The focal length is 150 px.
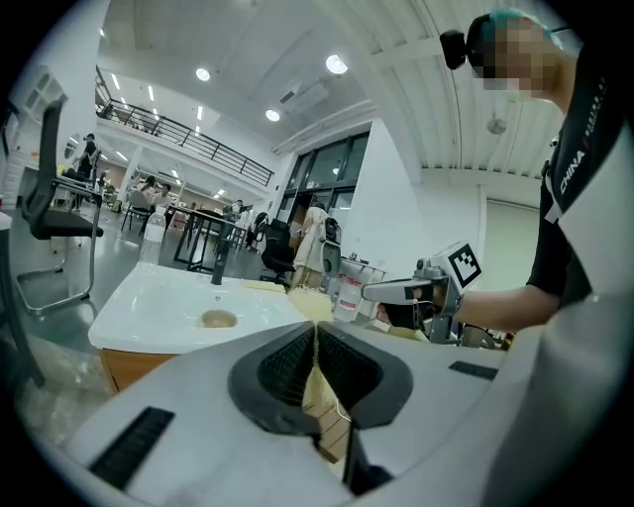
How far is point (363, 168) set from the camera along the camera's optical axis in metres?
3.127

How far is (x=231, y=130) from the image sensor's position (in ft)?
15.467

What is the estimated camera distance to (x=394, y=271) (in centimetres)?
228.2

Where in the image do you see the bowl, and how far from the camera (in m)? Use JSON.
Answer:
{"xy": [217, 319], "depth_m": 0.433}

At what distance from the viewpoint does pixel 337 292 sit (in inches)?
89.23

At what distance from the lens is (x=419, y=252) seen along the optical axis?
207.4 cm

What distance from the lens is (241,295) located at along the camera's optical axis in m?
0.547

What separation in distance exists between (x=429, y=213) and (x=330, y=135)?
13.437 feet

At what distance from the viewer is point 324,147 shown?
487.3cm

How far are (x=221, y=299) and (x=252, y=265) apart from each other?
2.925 metres

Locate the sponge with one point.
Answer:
[312,309]

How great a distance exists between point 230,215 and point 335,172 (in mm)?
3524

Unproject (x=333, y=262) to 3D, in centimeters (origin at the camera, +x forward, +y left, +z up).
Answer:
(195.8, -23.2, -17.0)

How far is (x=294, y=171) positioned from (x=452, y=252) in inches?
259.11

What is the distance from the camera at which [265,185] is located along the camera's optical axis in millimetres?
6316

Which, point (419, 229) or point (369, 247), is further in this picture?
point (369, 247)

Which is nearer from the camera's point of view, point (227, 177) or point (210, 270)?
point (210, 270)

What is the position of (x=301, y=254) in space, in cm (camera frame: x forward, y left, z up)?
(201.2, 19.2, -6.7)

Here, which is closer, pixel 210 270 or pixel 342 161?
pixel 210 270
